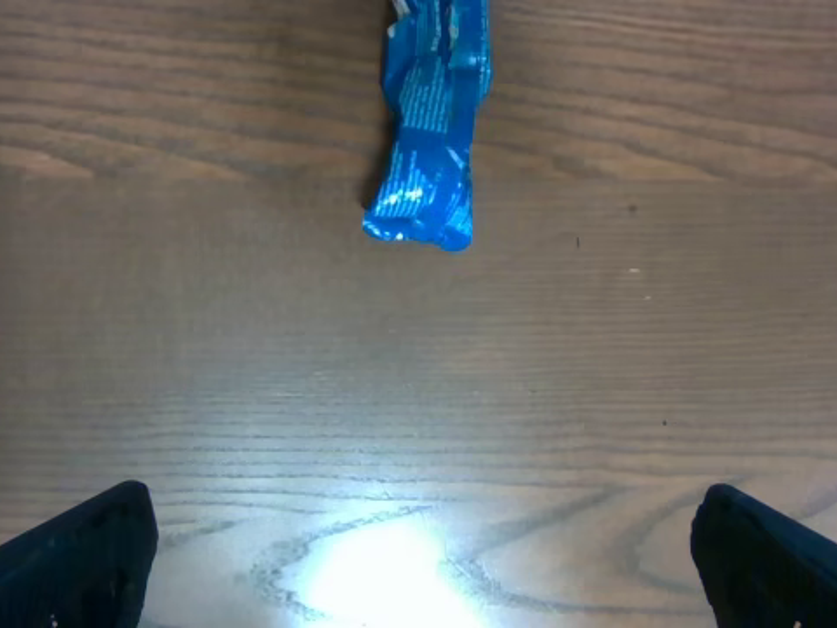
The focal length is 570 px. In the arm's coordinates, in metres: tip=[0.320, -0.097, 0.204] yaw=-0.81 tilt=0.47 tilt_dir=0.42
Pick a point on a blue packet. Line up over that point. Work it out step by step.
Blue packet: pixel (438, 75)
Spot straight below the gripper: (352, 370)
Gap right in the picture ≈ 0.038 m
Gap up in the picture ≈ 0.149 m
Picture right, in the arm's axes = (cos(yaw), sin(yaw)) = (cos(-0.81), sin(-0.81)) = (0.689, -0.724)
Picture up, in the arm's axes = (-sin(yaw), cos(yaw)) = (0.724, 0.689)
Move = gap right * picture right + gap up * picture up = 0.038 * (0.689, -0.724) + 0.149 * (0.724, 0.689) = (0.134, 0.075) m
Target = tip + move = (0.320, -0.097) + (0.134, 0.075) = (0.454, -0.022) m
Length of the move = sqrt(0.134^2 + 0.075^2) = 0.154 m
Lined up already (within 0.02 m)? 0.154 >= 0.02, so no
